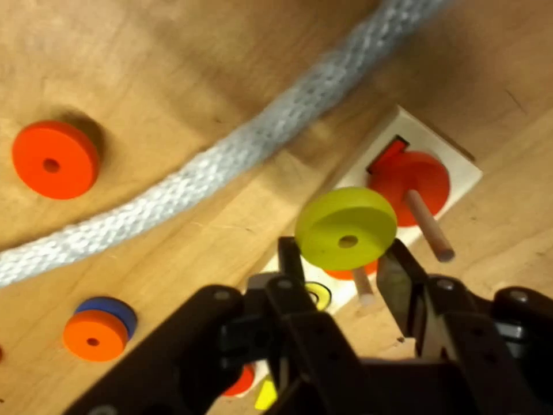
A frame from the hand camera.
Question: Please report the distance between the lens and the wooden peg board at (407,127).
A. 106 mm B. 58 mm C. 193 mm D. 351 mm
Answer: C

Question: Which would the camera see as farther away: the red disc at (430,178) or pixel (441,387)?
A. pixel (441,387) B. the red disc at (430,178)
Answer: B

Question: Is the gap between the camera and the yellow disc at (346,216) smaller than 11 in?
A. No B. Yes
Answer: B

